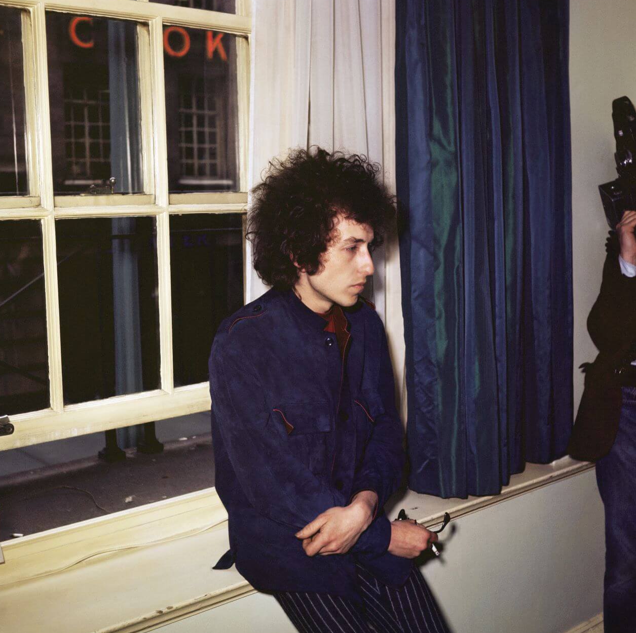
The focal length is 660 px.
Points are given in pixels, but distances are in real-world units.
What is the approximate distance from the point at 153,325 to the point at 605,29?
422 cm

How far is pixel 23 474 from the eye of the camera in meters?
4.02

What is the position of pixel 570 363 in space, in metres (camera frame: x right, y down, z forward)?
(0.78, 0.14, 2.03)

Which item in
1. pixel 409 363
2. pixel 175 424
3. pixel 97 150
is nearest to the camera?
pixel 409 363

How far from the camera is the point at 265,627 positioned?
149cm

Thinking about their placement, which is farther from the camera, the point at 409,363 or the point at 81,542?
the point at 409,363

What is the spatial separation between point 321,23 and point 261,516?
110 cm

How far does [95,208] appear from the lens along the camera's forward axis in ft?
4.78

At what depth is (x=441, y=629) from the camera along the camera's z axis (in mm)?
1362

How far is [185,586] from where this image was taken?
1.39 meters

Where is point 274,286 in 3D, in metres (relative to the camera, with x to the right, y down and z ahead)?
(-0.09, -0.06, 1.39)

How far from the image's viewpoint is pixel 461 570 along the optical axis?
1889mm

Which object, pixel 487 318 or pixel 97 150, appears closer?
pixel 487 318

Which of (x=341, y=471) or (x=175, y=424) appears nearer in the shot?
(x=341, y=471)

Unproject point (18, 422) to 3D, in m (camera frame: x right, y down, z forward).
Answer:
(-0.64, 0.23, 1.40)

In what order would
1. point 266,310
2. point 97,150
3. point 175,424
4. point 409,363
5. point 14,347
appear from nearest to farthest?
point 266,310
point 409,363
point 175,424
point 14,347
point 97,150

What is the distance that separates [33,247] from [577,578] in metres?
8.93

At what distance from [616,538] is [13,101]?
920 centimetres

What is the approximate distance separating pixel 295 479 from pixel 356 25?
1059 millimetres

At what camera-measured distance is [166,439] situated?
14.4 ft

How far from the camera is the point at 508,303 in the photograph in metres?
1.85

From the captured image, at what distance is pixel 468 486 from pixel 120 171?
2522 millimetres

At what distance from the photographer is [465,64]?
1.66m
